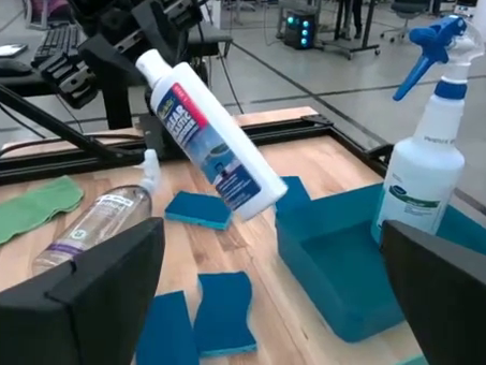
Which direction, right or left, would the spray bottle at column 428, row 161 need to go to end up on the other side of the blue sponge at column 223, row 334 as seen by the camera?
left

To keep the white bottle at column 221, row 150 from colliding with the spray bottle at column 428, row 161, which sideways direction in the image should it not be moved, left or right?
right

